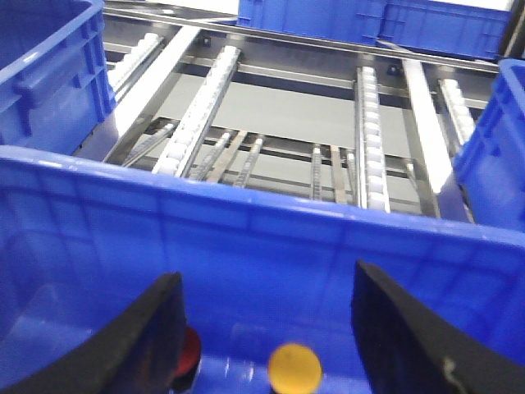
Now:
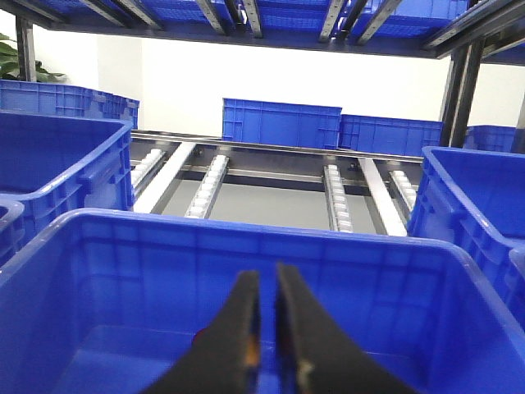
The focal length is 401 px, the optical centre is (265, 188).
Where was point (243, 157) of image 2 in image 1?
[258, 50]
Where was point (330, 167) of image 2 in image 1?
[365, 69]
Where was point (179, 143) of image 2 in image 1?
[179, 27]
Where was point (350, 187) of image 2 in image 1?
[387, 97]
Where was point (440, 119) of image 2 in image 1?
[507, 8]
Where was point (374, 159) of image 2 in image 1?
[422, 62]
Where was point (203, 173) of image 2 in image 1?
[208, 69]
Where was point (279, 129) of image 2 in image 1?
[307, 11]
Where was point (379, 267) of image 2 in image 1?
[421, 261]
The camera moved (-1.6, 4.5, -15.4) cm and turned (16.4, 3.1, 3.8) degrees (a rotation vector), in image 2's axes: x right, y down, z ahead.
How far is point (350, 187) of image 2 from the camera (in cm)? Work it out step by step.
Match in image 1: (387, 97)
Lens distortion: small
With the camera's turn undone = (387, 97) rotated by (-16.4, -3.1, -3.8) degrees = (359, 207)
Disparity in y = 207 - 187 = 20 px
Pixels from centre = 207 - 188 = 19 px
Depth = (focal length * move down - pixels from centre * move ahead) / disparity = (401 * 4.5 - 19 * (-15.4)) / 20 = (1804.5 - (-292.6)) / 20 = 2097.1 / 20 = 104.9 cm
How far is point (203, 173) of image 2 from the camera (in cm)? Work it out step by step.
Match in image 1: (208, 69)
Lens distortion: small
With the camera's turn undone = (208, 69) rotated by (-16.4, -3.1, -3.8) degrees = (185, 191)
Disparity in x = 185 - 203 = -18 px
Pixels from centre = 185 - 265 = -80 px
Depth = (focal length * move right - pixels from centre * move ahead) / disparity = (401 * (-1.6) - (-80) * (-15.4)) / (-18) = (-641.6 - 1232) / (-18) = -1873.6 / (-18) = 104.1 cm
